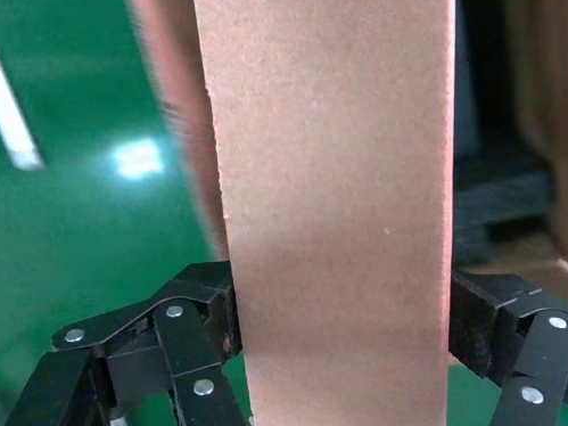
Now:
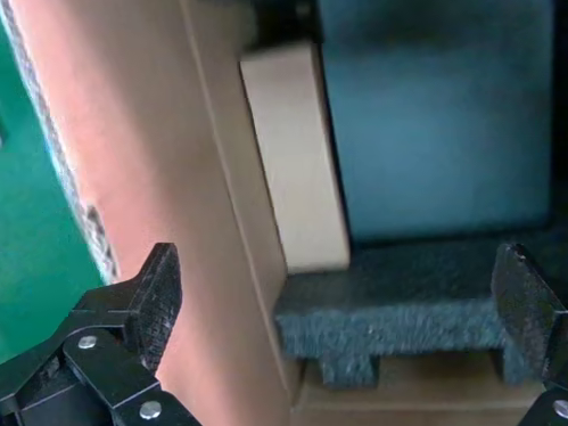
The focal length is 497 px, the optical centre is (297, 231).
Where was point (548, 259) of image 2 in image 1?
[473, 172]
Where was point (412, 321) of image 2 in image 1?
hidden
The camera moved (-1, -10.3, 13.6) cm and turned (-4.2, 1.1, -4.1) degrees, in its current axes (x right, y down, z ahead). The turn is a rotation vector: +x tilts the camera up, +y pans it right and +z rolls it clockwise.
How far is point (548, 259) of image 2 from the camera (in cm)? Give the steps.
In image 1: (473, 172)
Lens distortion: small
With the camera's turn undone = (473, 172) rotated by (4.2, -1.1, 4.1) degrees = (469, 148)
Parallax in y = 148 - 259 = -111 px
Pixels from centre = 148 - 231 = -83 px
Depth = (focal length * move down - pixels from centre * move ahead) / parallax = (497 * (-10.3) - (-83) * 13.6) / (-111) = (-5119.1 - (-1128.8)) / (-111) = -3990.3 / (-111) = 35.9 cm
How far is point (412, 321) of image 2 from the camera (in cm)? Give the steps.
In image 1: hidden, so can't triangulate
Estimated depth: about 35.1 cm
